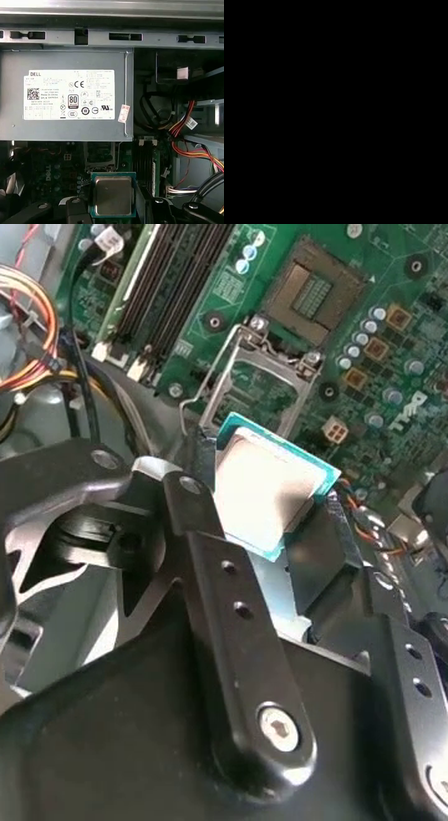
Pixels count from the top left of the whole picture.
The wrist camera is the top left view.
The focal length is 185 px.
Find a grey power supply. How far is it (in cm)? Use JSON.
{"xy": [56, 93], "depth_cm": 15.7}
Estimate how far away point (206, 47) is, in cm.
15.3
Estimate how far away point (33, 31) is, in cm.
14.7
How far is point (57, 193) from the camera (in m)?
0.30
